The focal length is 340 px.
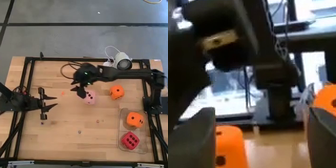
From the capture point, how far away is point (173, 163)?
6.9 cm

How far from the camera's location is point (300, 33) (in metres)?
1.195

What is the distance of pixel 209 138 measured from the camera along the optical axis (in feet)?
0.281

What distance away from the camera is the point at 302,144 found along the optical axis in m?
0.662

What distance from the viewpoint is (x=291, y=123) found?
2.396 feet

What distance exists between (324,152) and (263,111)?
70.9 cm

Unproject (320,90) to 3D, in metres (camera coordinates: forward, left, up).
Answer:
(0.606, -0.119, -0.011)

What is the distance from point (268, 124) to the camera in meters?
0.737

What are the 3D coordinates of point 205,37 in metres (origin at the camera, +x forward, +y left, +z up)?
(0.235, 0.033, 0.033)

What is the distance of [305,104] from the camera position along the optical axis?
0.743 m

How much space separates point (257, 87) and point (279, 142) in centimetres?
13.1

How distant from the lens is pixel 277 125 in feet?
2.413

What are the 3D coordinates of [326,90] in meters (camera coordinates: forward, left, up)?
(0.604, -0.127, -0.011)

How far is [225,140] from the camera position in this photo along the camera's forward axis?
20.28 inches
